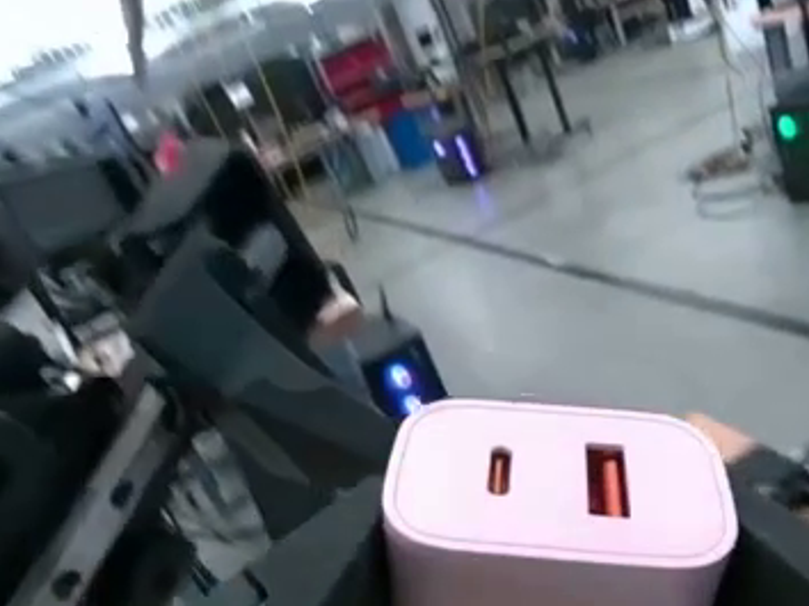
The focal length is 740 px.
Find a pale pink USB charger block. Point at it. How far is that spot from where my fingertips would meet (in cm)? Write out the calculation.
Where the fingertips would meet: at (553, 508), depth ≈ 10.9 cm
Pale pink USB charger block: at (563, 522), depth ≈ 8.3 cm
Ahead = object depth − fingertip depth = 8.3 − 10.9 = -2.6 cm
Right of the fingertips ≈ -0.1 cm
Down from the fingertips ≈ -0.3 cm
Total distance = √(ahead² + right² + down²) = √((-2.6)² + (-0.1)² + (-0.3)²) = 2.6 cm
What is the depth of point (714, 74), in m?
5.408
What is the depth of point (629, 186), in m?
4.898
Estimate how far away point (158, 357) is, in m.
0.143
